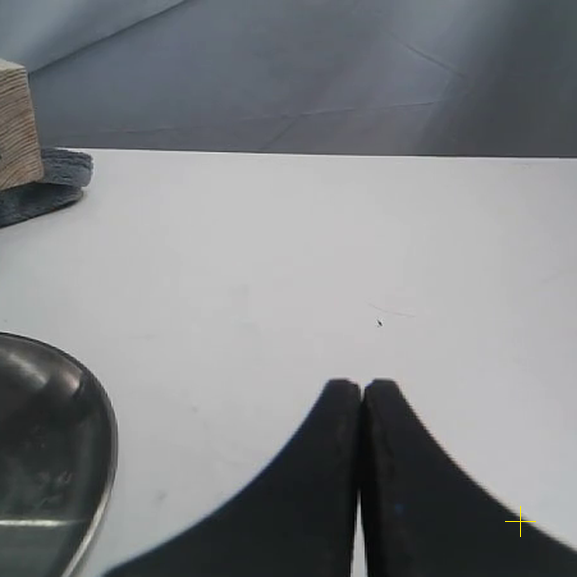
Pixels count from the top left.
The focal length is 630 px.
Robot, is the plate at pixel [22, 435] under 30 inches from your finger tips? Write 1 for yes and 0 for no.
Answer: 1
